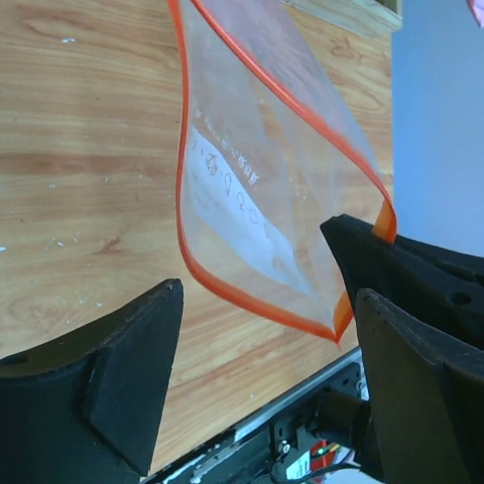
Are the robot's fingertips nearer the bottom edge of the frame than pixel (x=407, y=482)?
no
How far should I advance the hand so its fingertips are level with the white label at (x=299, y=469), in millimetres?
21
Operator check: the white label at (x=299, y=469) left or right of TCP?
right
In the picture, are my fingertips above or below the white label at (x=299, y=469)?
above
